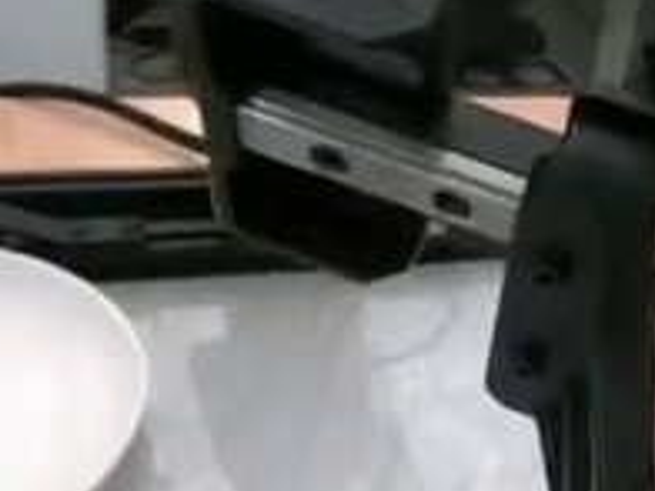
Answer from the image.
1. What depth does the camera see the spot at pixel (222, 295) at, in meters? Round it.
0.53 meters
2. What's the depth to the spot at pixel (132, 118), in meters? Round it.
0.64 meters
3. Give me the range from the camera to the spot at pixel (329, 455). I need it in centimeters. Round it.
44 centimeters
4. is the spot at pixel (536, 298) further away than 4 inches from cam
yes
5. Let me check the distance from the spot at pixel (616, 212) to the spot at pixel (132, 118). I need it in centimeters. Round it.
53 centimeters
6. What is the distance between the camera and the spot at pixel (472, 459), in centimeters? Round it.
44 centimeters
